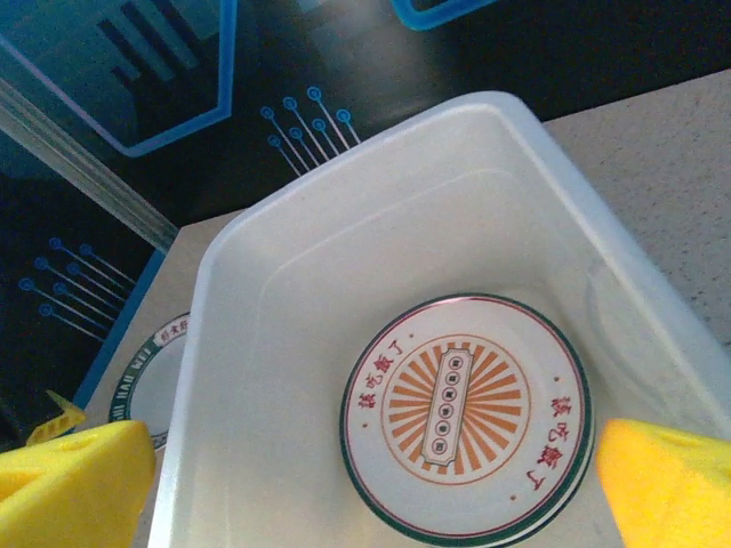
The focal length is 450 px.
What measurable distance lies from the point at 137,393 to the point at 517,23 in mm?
588

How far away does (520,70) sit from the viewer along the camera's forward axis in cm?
45.5

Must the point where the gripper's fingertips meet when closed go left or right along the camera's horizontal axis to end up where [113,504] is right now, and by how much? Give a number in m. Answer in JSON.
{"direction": "left", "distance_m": 0.048}

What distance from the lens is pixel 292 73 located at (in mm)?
510

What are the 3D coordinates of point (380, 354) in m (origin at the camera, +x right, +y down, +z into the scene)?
(0.011, 0.063, 0.371)

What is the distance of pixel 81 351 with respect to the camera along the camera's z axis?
66.9 cm

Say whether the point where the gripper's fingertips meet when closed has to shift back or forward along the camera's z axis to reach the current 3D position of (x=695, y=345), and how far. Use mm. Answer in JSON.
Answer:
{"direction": "forward", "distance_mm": 45}

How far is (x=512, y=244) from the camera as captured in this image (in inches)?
13.10

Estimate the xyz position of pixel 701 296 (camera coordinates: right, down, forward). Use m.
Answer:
(0.236, 0.012, 0.312)

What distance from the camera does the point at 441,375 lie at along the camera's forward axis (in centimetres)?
34.3

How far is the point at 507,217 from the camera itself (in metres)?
0.31

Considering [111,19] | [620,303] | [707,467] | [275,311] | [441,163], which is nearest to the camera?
[707,467]

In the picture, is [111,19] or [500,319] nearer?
[500,319]

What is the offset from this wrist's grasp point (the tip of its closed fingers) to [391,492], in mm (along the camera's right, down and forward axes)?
(15, 112, 212)

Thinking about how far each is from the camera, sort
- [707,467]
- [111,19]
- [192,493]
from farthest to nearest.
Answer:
[111,19] > [192,493] > [707,467]

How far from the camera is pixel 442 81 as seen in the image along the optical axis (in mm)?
482

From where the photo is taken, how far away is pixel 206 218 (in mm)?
761

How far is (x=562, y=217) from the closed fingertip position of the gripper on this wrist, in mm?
157

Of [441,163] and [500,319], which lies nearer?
[441,163]

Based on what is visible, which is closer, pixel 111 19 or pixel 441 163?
pixel 441 163

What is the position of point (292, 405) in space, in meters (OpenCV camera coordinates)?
(-0.052, 0.090, 0.315)

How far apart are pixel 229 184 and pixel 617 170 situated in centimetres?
52.1

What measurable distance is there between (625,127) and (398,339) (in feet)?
1.01

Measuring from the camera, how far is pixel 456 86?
48.2 cm

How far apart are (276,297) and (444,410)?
15.0 centimetres

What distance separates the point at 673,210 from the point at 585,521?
0.25 metres

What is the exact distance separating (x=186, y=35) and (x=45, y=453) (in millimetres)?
538
